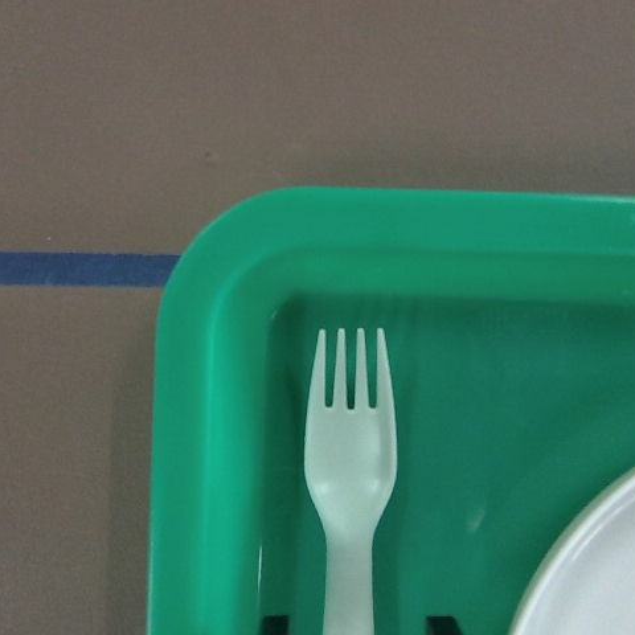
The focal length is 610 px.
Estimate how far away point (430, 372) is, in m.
0.18
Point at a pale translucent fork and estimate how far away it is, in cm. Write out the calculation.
Location: (351, 442)
Edge pixels: (307, 482), (394, 482)
Size in pixels = 394 - 307 = 87 px
True size ~ 2.3 cm
Depth = focal length * true size / size in pixels = 610 * 2.3 / 87 = 16.1 cm
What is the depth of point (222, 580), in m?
0.16
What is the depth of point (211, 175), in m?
0.18
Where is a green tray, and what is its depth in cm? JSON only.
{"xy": [562, 327], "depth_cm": 17.5}
